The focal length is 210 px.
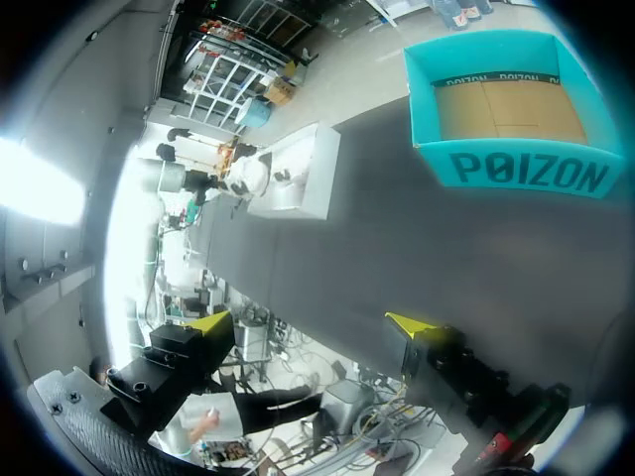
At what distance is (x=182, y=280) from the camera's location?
3782 millimetres

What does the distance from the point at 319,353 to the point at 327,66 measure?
134.10 inches

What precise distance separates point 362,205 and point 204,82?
3.841 metres

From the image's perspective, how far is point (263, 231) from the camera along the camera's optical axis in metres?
0.923

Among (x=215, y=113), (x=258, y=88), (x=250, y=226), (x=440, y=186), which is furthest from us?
(x=215, y=113)

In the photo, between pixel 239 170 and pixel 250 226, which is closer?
pixel 239 170

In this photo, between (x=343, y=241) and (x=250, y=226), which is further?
(x=250, y=226)

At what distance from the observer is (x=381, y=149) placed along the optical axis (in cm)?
49.3

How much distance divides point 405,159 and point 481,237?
0.254 m

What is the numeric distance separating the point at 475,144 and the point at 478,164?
0.056 metres

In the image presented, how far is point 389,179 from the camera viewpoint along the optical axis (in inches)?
18.30

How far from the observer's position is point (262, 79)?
2.536 meters

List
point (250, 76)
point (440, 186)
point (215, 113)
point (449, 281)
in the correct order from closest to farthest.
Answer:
1. point (449, 281)
2. point (440, 186)
3. point (250, 76)
4. point (215, 113)

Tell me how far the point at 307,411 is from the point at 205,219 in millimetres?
2070

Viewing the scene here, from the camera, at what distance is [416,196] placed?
406 millimetres

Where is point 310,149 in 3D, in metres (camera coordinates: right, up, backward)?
(-0.003, 0.332, -0.725)

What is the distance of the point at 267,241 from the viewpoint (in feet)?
2.875

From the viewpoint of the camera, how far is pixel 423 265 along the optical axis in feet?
1.227

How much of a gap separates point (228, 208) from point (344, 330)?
1253 millimetres

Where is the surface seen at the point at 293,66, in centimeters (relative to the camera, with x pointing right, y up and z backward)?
(-28.3, 275.4, -250.6)

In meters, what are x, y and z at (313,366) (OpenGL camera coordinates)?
(0.018, -1.092, -1.564)

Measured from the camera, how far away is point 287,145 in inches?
30.05

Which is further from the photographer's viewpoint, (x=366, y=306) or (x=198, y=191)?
(x=198, y=191)
